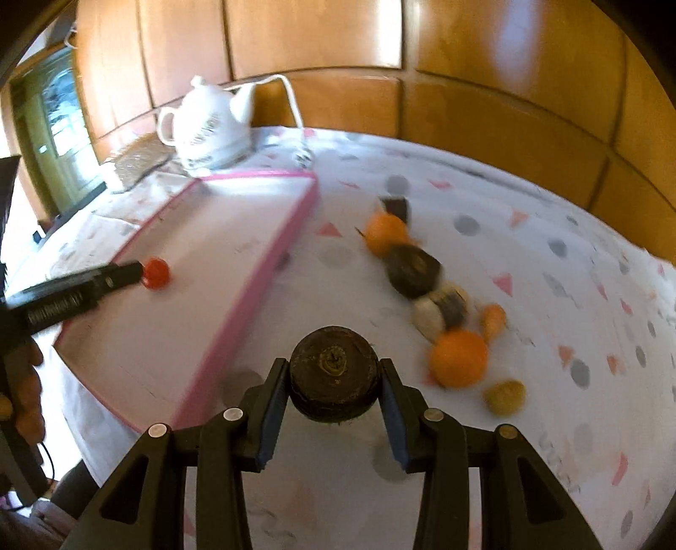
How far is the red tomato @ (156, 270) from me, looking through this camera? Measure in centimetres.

It's about 19.9 cm away.

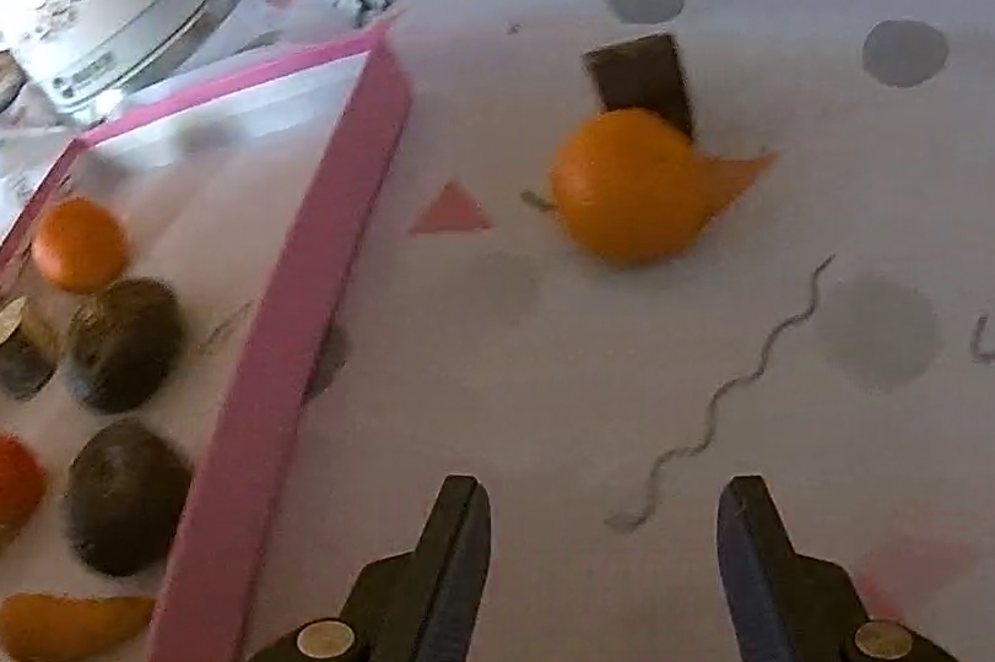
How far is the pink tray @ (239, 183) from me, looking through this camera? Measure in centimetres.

It's about 27.0 cm away.

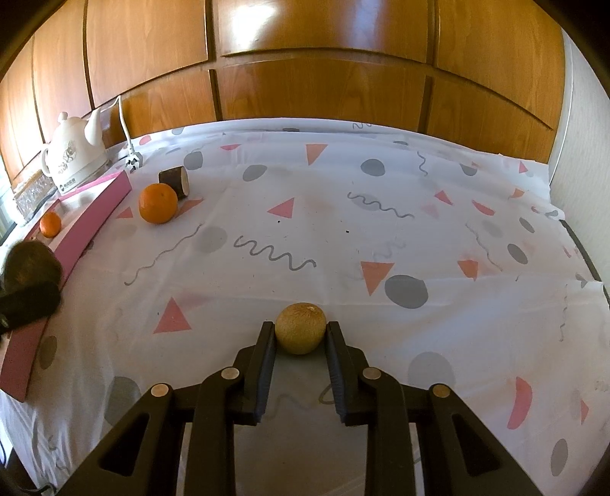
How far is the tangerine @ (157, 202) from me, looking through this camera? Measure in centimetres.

It's about 18.0 cm away.

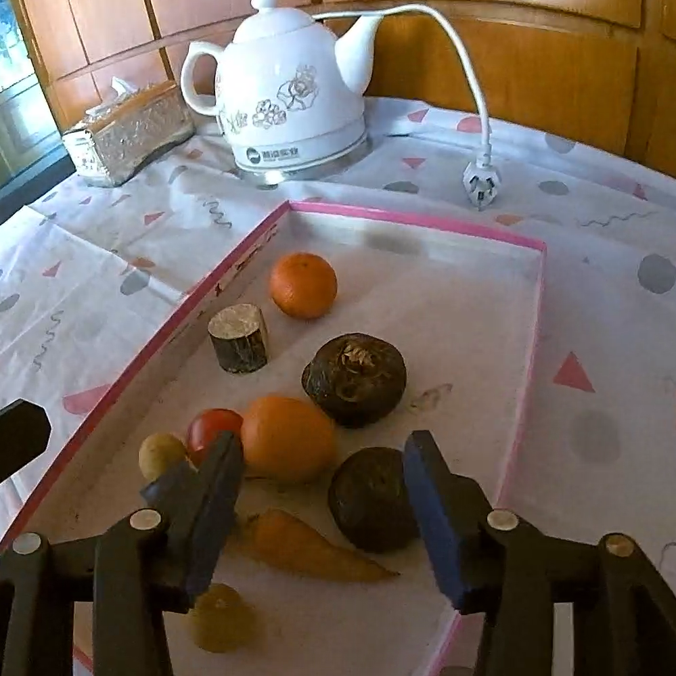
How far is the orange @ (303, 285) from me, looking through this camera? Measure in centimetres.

It's about 22.9 cm away.

